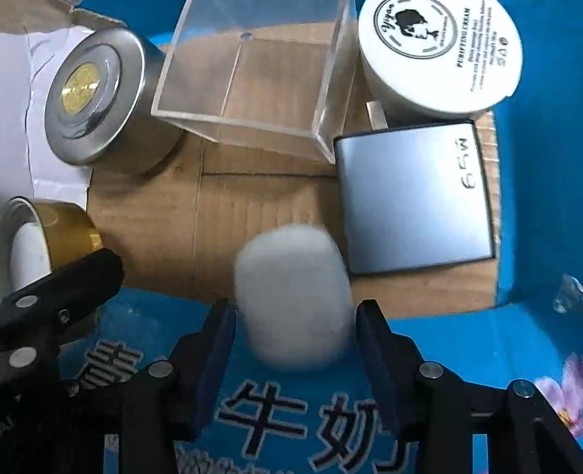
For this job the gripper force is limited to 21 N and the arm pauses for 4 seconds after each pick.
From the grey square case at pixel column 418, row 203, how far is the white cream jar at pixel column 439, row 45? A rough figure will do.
5 cm.
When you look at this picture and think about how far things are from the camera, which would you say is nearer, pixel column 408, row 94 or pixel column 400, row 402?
Pixel column 400, row 402.
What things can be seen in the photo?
There is a clear box, a white round container, a grey square object, a silver round container, a gold-sided container, a blurry pale object, patterned fabric and black gripper parts.
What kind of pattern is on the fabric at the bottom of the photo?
Pale flowers and leaves
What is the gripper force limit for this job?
The gripper force limit is 21 N.
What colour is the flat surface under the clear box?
The surface under the clear box is brown.
